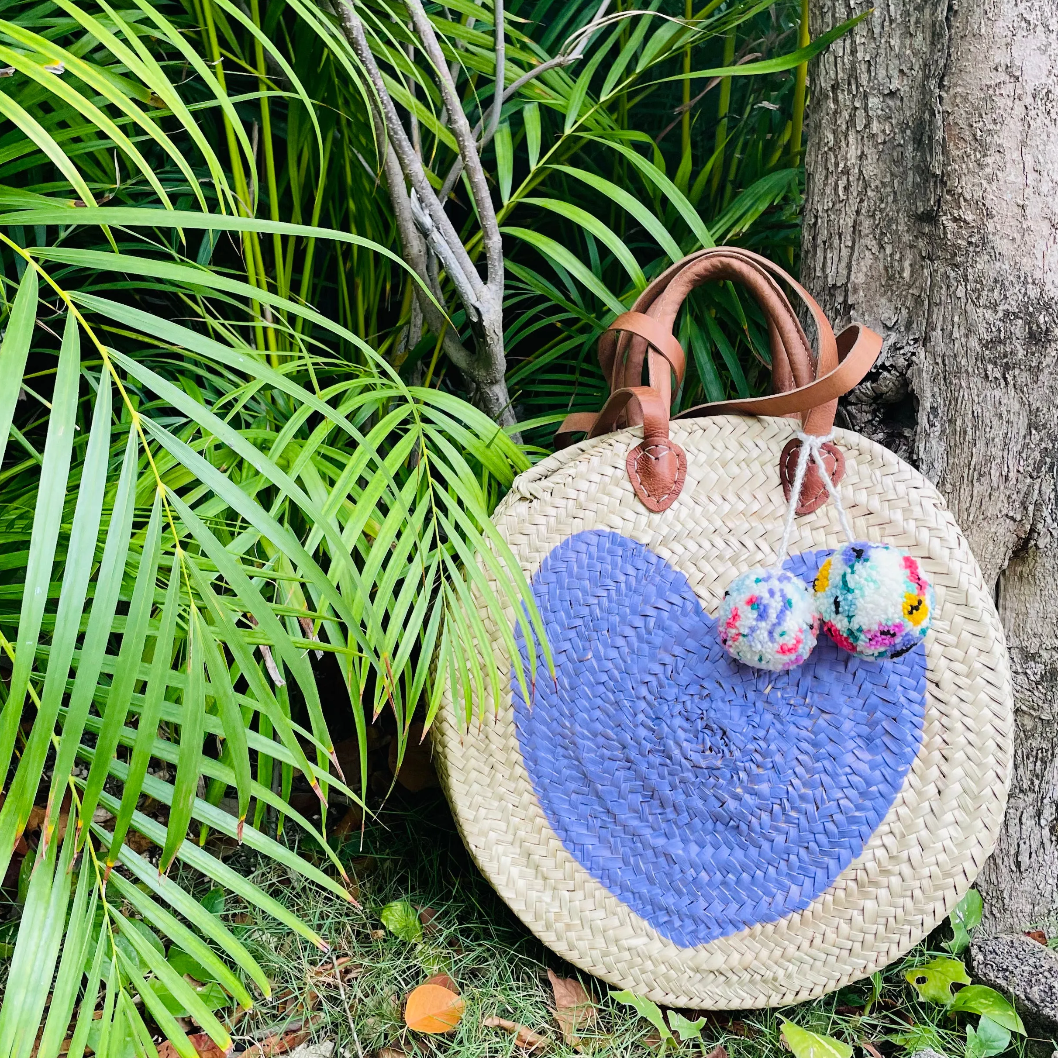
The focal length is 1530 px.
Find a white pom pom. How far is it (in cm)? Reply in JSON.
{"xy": [768, 621], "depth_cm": 109.5}
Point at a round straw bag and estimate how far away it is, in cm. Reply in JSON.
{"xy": [717, 746], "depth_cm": 114.7}
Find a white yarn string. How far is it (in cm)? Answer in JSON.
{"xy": [797, 489], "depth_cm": 114.7}
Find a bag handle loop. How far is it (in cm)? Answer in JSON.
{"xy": [666, 373], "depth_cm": 118.5}
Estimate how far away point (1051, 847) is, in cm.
127.7
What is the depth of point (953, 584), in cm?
113.9
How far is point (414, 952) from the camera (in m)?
1.23
